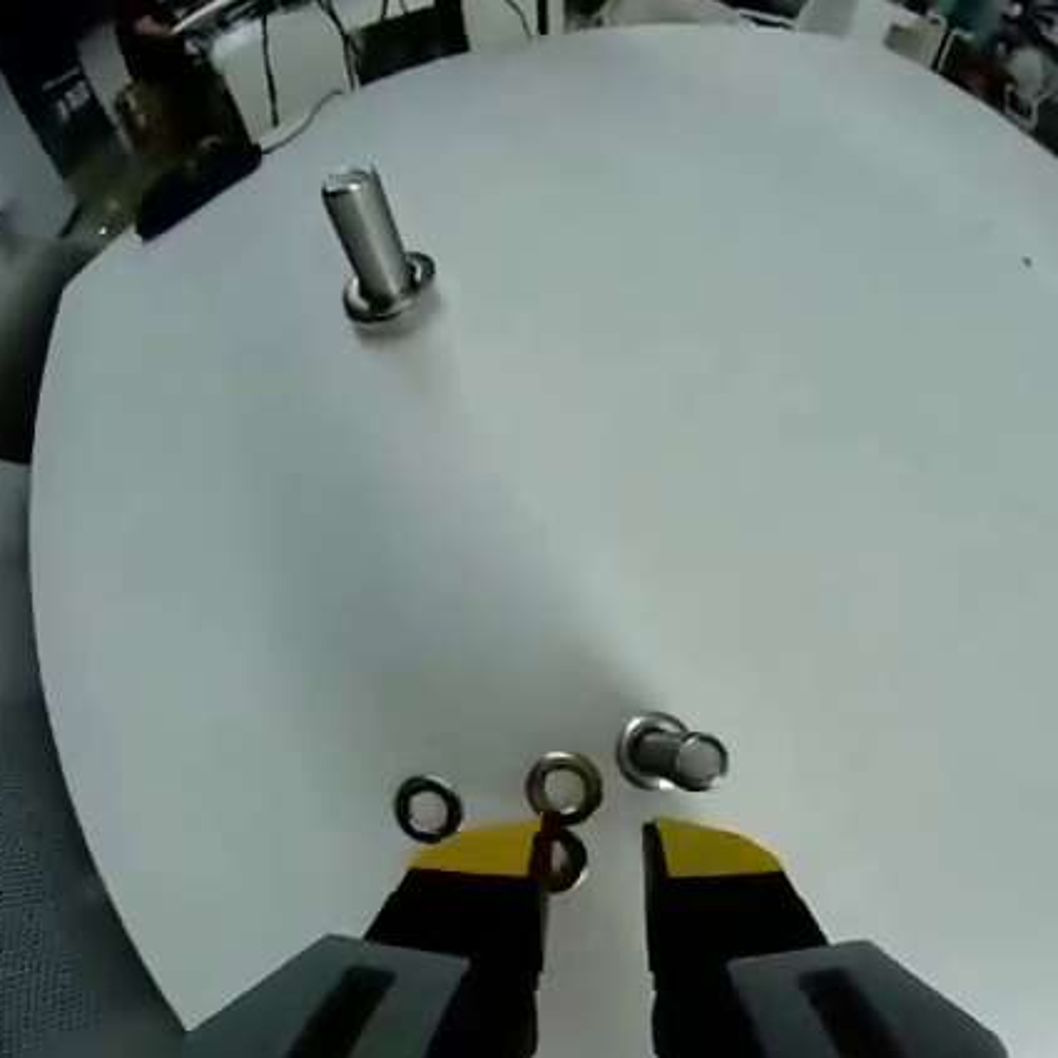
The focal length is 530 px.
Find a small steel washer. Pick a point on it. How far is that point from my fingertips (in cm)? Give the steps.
Where the fingertips would meet: at (616, 805), depth ≈ 12.8 cm
Small steel washer: at (553, 765), depth ≈ 13.2 cm
Forward = object depth - fingertip depth = 13.2 - 12.8 = 0.4 cm
Right of the fingertips ≈ -1.6 cm
Down from the fingertips ≈ -1.0 cm
Straight-line distance = sqrt(forward^2 + right^2 + down^2) = sqrt(0.4^2 + (-1.6)^2 + (-1.0)^2) = 1.9 cm
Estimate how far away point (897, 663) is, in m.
0.14
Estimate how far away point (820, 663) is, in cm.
13.6
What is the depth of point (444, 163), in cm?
21.3
